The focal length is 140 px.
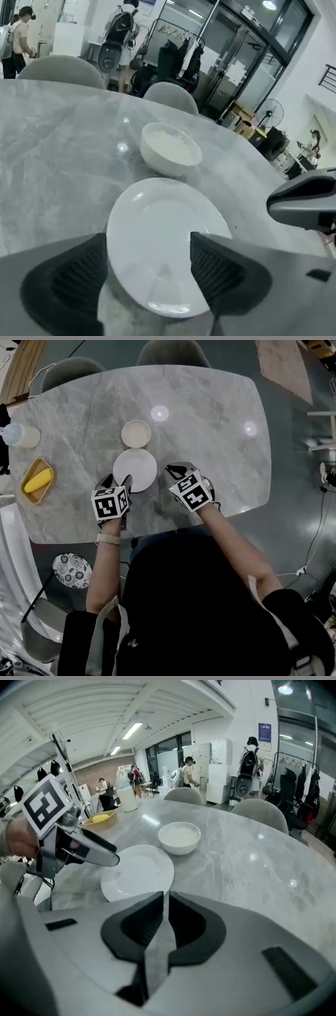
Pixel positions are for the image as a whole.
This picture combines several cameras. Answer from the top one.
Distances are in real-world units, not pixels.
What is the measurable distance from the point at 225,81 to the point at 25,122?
12.950 feet

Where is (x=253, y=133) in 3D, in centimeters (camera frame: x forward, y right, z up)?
(324.5, 211.7, 82.9)

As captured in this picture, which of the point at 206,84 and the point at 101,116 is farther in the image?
the point at 206,84

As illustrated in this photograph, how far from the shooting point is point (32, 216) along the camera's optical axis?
10.0 cm

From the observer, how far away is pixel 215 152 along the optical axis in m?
0.384

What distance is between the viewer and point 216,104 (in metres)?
3.496

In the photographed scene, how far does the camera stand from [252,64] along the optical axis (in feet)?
9.405

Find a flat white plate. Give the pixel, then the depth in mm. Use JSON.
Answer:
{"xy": [159, 224], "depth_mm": 158}

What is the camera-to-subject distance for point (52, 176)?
0.139m

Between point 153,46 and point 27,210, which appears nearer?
point 27,210

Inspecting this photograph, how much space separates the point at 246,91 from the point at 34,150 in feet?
14.411

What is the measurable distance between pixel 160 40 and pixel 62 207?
10.548ft

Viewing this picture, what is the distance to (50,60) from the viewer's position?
0.917 ft

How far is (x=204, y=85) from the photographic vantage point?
10.209 ft

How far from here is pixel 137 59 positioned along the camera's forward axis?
225.7cm

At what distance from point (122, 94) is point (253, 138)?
3.797m

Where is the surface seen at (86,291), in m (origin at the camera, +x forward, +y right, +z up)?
(0.058, -0.044, -0.072)

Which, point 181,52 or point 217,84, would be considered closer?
point 181,52
